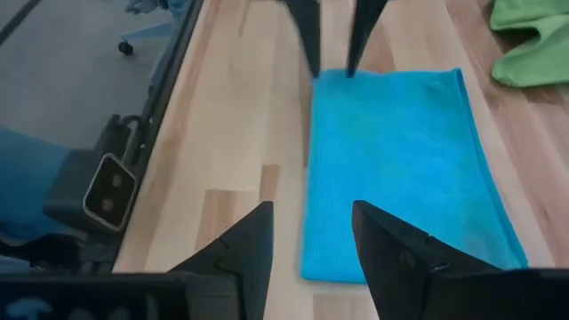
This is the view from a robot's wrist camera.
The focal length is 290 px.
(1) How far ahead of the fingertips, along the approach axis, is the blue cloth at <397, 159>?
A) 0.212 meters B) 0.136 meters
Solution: B)
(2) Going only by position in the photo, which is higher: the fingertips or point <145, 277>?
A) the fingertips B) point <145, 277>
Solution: A)
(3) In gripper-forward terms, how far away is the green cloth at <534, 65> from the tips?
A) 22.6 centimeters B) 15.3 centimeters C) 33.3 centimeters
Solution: A)
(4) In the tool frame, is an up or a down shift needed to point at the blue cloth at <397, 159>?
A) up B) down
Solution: B)
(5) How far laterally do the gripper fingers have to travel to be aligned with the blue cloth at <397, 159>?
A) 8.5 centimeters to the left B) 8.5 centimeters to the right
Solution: B)
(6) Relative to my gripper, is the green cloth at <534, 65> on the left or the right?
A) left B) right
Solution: B)
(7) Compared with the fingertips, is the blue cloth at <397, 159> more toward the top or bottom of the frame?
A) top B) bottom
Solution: A)
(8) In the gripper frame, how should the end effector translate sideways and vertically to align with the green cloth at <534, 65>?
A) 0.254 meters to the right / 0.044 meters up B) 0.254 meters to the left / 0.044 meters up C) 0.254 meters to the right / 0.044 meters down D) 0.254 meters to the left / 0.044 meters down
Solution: A)
